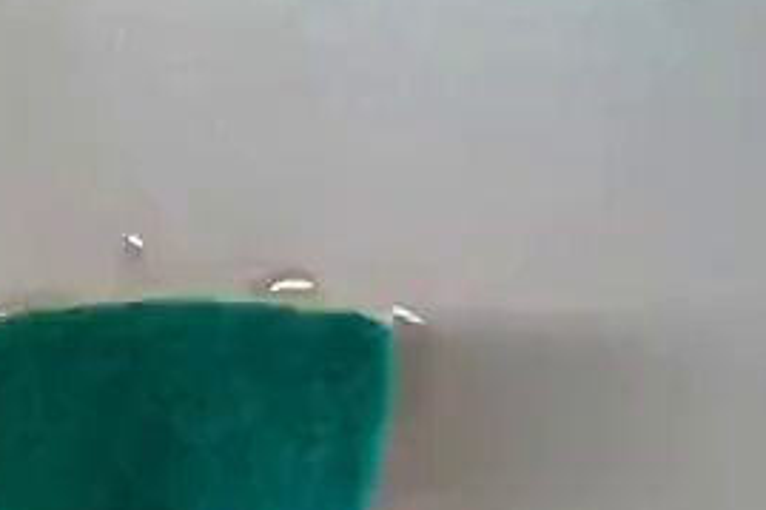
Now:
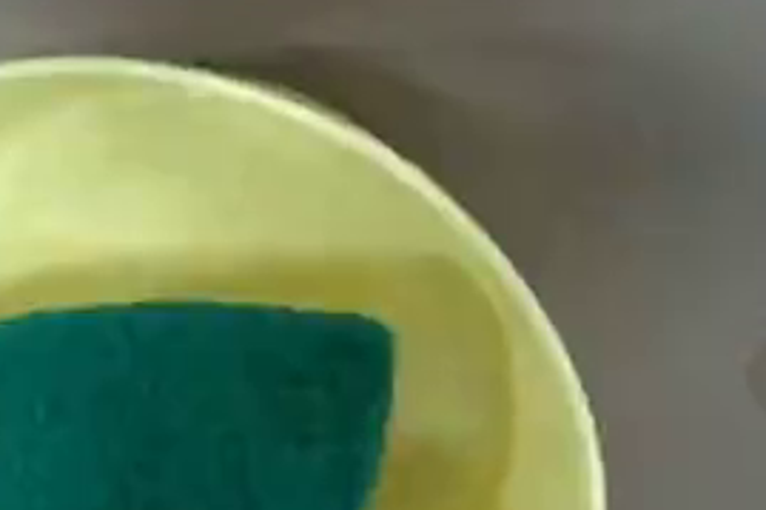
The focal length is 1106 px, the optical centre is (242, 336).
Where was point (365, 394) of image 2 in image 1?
moved
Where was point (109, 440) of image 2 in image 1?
moved
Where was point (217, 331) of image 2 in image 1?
moved
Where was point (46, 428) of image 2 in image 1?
moved
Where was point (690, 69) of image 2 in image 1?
out of view
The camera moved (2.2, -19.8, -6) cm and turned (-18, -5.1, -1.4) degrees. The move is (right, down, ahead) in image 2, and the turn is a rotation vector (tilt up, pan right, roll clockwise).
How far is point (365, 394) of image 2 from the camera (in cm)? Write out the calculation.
Same point in image 1: it moved, so can't triangulate
Estimated depth ≈ 14.1 cm
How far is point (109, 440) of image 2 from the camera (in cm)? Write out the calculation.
Same point in image 1: it moved, so can't triangulate
Estimated depth ≈ 13.5 cm
